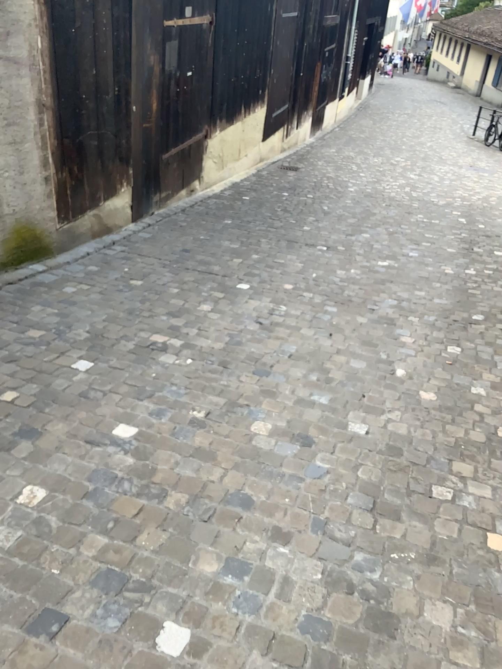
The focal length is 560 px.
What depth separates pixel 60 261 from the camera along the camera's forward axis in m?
4.51

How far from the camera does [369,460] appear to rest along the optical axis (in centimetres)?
241

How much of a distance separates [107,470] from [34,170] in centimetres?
265

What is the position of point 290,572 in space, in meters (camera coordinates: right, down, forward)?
(0.13, 0.79, 1.80)

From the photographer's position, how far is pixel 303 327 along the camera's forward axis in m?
3.76

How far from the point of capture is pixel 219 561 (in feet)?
5.94

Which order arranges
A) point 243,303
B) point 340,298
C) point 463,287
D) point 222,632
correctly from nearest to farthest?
point 222,632
point 243,303
point 340,298
point 463,287

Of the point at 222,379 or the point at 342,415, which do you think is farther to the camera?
the point at 222,379

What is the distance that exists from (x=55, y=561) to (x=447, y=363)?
248 centimetres

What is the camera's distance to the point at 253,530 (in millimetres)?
1961

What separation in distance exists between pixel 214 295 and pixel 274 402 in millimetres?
1511

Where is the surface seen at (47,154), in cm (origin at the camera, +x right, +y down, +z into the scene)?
(-147, -125, 405)

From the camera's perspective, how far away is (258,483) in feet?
7.23

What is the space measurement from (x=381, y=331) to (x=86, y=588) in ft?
8.59

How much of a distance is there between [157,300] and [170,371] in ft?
3.45

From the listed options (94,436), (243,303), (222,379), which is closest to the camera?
(94,436)

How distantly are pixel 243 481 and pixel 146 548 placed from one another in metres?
0.50

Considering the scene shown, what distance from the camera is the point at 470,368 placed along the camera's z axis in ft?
10.9

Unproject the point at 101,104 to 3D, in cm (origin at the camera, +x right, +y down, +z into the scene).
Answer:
(-122, -183, 461)

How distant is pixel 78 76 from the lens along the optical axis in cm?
423

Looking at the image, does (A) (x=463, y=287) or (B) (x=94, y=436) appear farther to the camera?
(A) (x=463, y=287)

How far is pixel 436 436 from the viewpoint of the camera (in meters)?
2.63

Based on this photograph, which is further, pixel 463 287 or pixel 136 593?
pixel 463 287
